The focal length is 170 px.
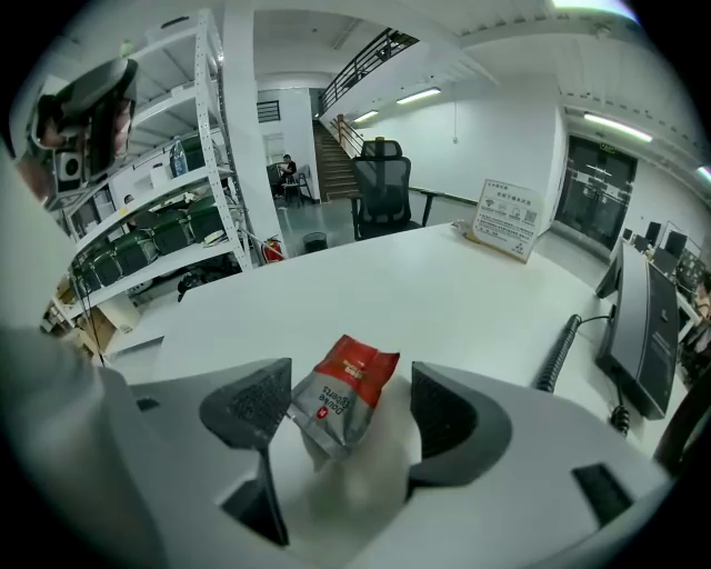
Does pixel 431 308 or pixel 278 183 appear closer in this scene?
pixel 431 308

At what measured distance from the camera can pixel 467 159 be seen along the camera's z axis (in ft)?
8.395

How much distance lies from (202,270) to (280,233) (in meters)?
0.783

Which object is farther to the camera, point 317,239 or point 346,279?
point 317,239

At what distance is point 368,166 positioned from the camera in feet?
4.003

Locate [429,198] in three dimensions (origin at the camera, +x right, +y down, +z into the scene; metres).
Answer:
(0.551, -0.599, 1.097)

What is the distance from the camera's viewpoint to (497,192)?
8.71 inches

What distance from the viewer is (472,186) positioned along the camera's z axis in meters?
2.719

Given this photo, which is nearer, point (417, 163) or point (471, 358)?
point (471, 358)

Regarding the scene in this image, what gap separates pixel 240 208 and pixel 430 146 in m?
4.299

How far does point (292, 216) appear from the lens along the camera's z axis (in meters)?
2.823

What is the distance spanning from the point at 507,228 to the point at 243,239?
136.3 centimetres

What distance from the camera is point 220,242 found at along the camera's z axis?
0.796 m

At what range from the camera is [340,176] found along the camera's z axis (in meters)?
3.548

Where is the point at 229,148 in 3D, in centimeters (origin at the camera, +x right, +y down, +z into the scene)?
(-91.6, -96.4, 85.8)

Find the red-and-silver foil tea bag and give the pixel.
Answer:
(347, 391)

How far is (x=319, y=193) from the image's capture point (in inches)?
120.31

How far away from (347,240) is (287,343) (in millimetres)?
1845
